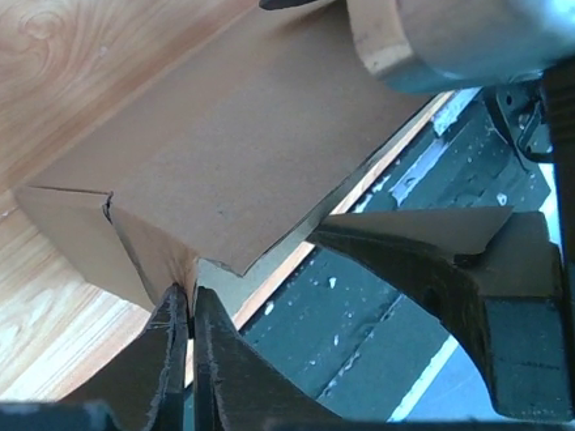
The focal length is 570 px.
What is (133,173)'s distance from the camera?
14.7cm

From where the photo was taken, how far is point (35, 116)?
21.3 cm

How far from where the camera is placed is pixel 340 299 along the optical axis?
1.056 feet

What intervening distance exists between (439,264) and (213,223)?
55 mm

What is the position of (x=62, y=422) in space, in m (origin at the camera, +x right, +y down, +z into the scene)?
(-0.013, 0.012, 0.031)

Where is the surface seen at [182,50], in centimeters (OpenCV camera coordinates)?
(-4.8, -7.5, 25.3)

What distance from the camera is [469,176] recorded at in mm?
385

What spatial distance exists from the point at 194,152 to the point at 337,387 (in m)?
0.210

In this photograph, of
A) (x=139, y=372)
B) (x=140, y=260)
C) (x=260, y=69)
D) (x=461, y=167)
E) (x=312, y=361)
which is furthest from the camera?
(x=461, y=167)

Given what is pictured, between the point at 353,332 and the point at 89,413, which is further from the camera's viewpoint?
the point at 353,332

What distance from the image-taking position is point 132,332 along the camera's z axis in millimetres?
245

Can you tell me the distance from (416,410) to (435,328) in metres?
0.053

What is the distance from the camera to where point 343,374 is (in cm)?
32.1

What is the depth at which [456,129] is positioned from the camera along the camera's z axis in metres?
0.377

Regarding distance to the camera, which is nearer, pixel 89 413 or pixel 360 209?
pixel 89 413

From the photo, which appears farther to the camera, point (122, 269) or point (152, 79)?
point (152, 79)

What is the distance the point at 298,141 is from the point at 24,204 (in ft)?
0.393

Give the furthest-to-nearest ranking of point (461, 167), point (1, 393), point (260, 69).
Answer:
point (461, 167) → point (1, 393) → point (260, 69)

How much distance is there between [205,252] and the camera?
0.122 m

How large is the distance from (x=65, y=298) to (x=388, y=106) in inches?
5.97

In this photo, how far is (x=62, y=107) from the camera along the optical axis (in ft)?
0.720

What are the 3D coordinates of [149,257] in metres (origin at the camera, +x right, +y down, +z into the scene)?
(-0.036, 0.011, 0.144)
